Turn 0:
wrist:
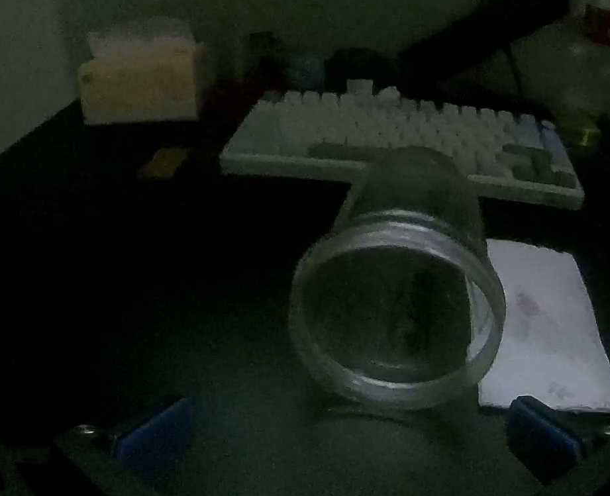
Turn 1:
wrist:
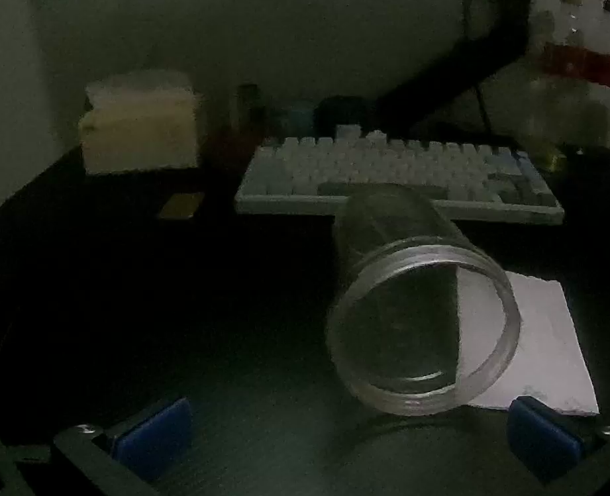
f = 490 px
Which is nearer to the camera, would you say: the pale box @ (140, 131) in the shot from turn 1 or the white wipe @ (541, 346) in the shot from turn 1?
the white wipe
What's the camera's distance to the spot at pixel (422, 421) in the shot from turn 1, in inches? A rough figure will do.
10 inches
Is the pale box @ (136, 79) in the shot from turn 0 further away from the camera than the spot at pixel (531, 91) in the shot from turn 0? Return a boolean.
false
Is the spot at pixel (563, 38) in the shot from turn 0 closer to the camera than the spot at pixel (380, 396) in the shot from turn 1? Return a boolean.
false
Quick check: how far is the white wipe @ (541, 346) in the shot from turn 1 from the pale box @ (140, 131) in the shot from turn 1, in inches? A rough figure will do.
18 inches
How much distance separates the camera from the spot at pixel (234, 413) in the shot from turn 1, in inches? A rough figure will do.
10 inches
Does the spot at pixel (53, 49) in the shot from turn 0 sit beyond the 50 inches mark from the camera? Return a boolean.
false
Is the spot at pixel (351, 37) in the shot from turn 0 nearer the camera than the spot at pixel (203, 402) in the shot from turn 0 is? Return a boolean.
false
